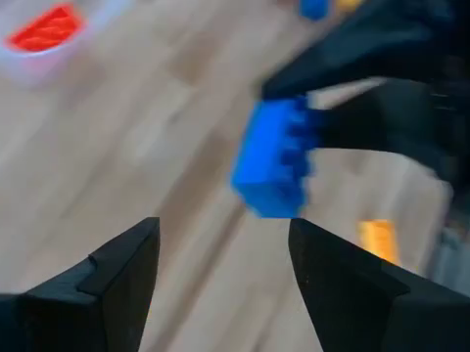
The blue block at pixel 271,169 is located 35 mm from the end effector's fingertips.
